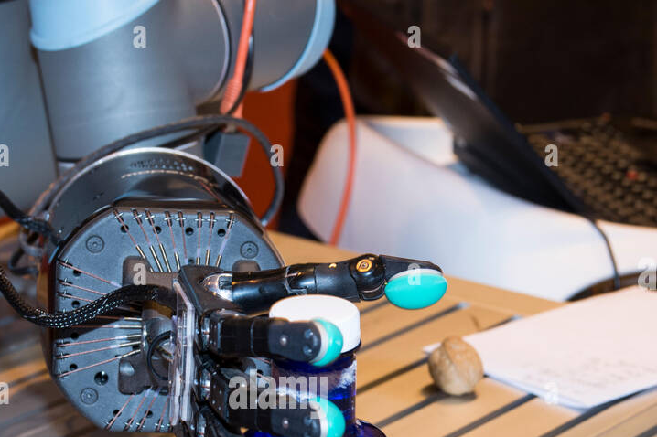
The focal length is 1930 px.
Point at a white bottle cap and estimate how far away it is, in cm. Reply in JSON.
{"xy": [322, 312], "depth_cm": 87.2}
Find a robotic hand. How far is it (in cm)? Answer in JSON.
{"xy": [190, 329], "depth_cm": 95.0}
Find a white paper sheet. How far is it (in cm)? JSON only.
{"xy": [619, 344], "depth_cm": 128.5}
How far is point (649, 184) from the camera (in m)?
1.555
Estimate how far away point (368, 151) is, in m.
1.665
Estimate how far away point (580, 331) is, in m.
1.312
